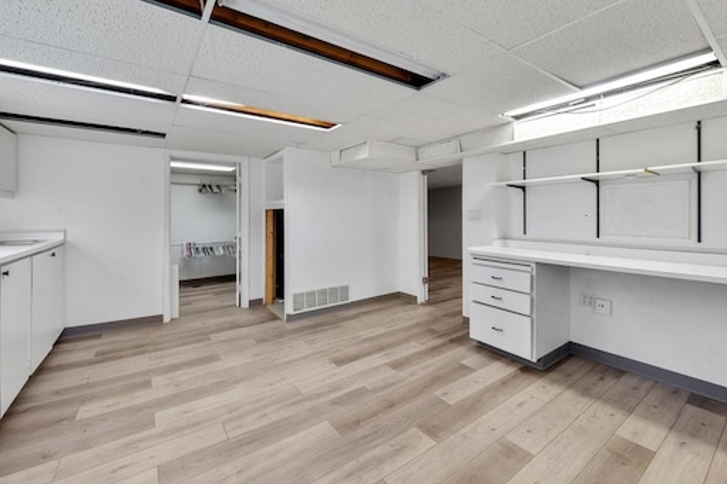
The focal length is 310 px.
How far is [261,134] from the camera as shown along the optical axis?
3369 mm

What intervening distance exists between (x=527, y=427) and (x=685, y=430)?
0.93 meters

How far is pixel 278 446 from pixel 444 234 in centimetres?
847

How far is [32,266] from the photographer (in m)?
2.51

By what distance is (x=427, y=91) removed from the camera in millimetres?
2192

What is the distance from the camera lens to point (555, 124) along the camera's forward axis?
2573mm

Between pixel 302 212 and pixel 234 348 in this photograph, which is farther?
pixel 302 212

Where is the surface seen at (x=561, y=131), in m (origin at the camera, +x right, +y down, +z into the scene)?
(1.68, -0.94, 2.51)

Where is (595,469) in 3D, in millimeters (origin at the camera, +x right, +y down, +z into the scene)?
(1186, 1142, 1614)

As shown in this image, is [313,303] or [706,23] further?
[313,303]

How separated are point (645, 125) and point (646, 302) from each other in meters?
1.39

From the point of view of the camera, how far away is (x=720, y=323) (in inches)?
83.2

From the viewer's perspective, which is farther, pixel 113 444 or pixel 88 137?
pixel 88 137

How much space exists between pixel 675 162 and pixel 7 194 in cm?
583

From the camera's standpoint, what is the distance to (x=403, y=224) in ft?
16.6

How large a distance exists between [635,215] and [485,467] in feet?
7.51

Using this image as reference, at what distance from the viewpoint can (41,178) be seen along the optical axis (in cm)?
344

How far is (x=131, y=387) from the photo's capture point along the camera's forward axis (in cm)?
254

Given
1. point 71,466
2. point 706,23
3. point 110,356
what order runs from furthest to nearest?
point 110,356
point 71,466
point 706,23

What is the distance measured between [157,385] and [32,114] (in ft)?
8.25

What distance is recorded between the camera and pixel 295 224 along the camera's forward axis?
13.5 feet

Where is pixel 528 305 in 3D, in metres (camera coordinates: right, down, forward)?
(1.40, 0.52, 2.60)

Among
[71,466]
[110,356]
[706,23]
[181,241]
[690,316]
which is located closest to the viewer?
[706,23]
